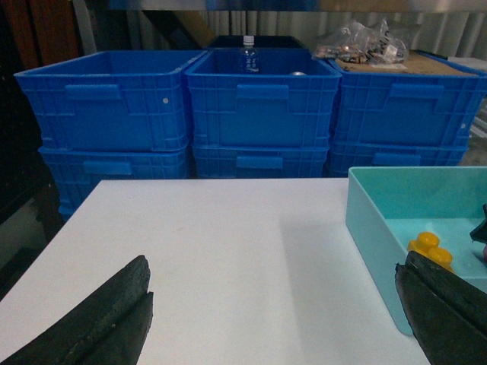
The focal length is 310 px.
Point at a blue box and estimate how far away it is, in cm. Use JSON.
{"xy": [114, 100], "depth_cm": 58.4}
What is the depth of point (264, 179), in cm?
65.7
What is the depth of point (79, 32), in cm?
86.0
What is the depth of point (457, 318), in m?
0.08
